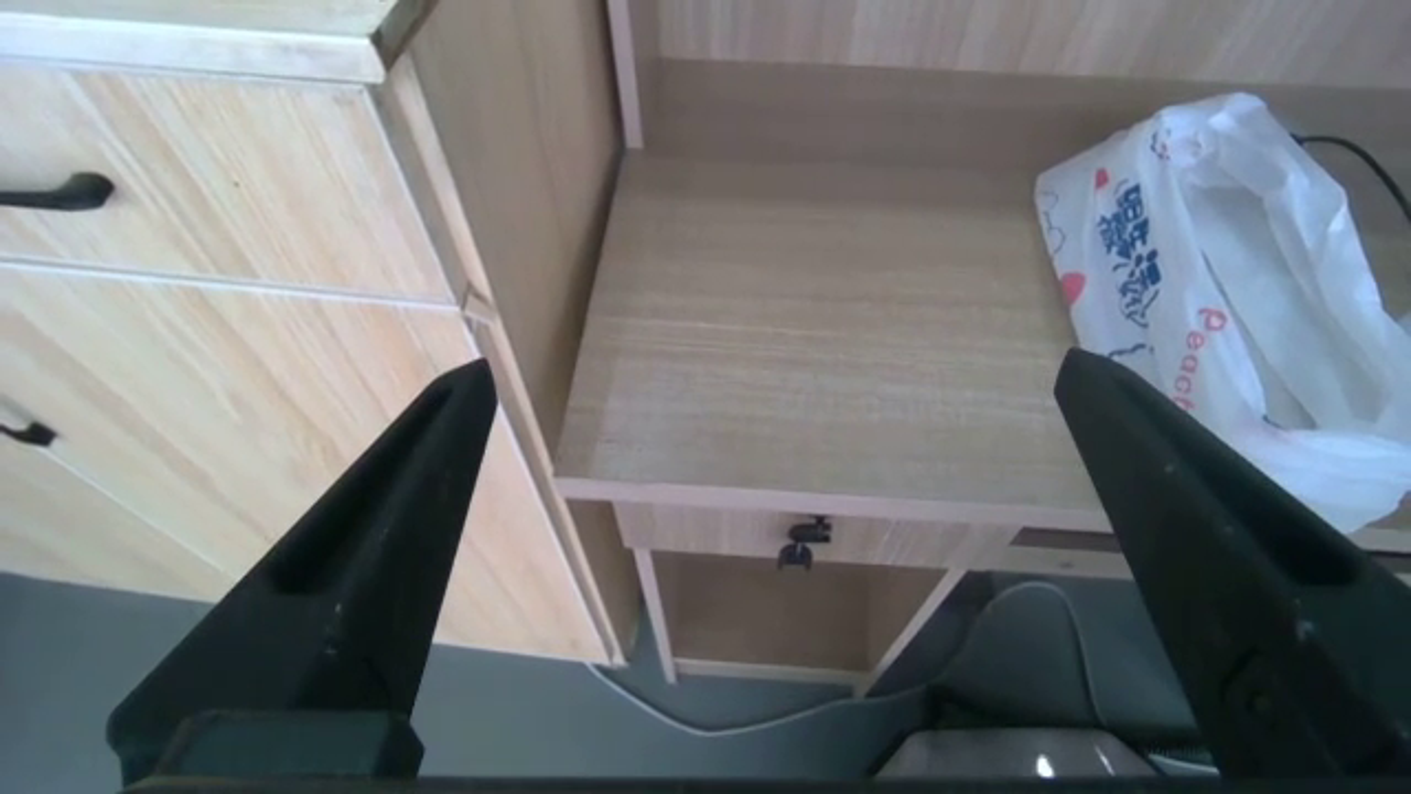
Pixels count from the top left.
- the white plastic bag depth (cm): 43.7
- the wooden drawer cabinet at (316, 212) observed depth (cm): 35.3
